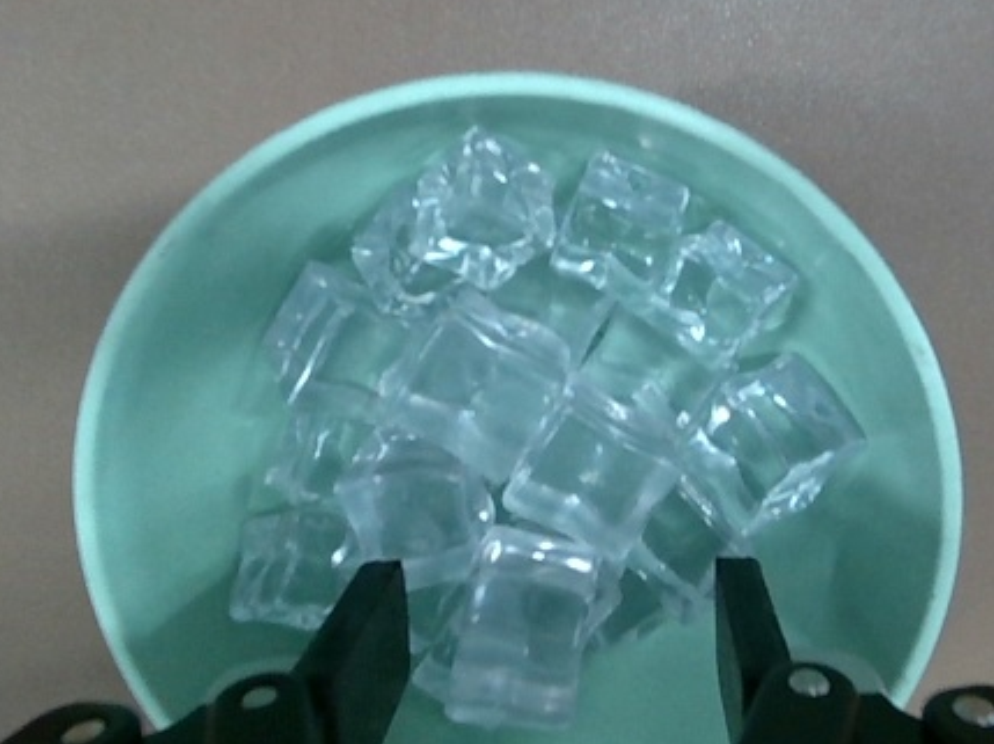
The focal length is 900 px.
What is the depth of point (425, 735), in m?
0.161
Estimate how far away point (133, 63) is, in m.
0.176
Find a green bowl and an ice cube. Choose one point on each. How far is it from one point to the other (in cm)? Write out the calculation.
Green bowl: pixel (174, 427), depth ≈ 14.8 cm
Ice cube: pixel (483, 200), depth ≈ 14.8 cm
Difference in the image plane ≈ 6.3 cm
Depth difference = 14.8 - 14.8 = 0.0 cm
Straight-line distance = √(difference in the image plane² + depth difference²) = √(6.3² + 0.0²) = 6.3 cm
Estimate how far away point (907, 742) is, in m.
0.108
